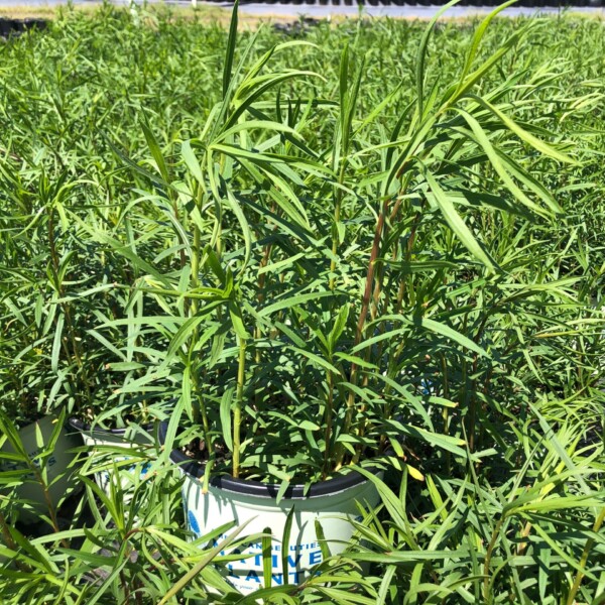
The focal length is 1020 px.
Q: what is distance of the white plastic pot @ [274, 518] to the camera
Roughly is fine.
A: about 1046 mm
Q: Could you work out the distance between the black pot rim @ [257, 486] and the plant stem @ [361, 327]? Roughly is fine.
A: about 192 mm
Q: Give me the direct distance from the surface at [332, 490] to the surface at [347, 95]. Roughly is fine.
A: about 396 mm
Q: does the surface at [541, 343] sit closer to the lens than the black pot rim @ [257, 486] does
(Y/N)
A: N
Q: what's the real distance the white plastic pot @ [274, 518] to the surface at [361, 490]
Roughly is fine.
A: about 98 mm
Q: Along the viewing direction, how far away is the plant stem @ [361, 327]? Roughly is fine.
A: about 1046 mm
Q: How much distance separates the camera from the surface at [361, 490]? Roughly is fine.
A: about 1078 mm
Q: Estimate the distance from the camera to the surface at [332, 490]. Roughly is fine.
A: about 1041 mm
